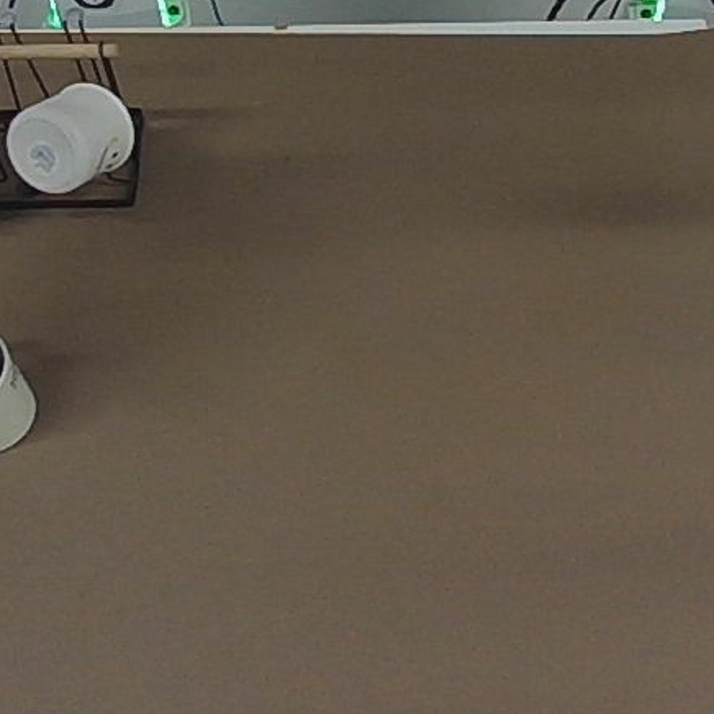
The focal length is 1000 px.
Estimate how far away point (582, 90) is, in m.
1.203
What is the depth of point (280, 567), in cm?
86.1
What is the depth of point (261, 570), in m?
0.860
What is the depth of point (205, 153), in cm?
113.3
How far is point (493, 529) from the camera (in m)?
0.886
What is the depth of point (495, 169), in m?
1.129
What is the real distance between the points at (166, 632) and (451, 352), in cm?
35.8
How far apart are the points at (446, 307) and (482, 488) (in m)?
0.194
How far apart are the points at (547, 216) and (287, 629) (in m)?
0.494
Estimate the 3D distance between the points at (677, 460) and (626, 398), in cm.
7.4
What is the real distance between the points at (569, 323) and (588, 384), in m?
0.071
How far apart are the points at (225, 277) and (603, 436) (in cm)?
41.1
